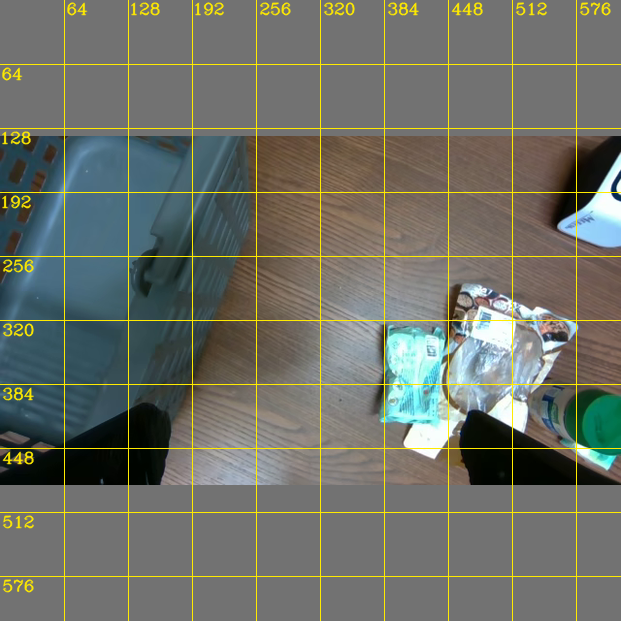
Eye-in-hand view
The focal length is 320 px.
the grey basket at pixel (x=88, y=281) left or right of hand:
left
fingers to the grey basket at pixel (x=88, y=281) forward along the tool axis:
28.0 cm
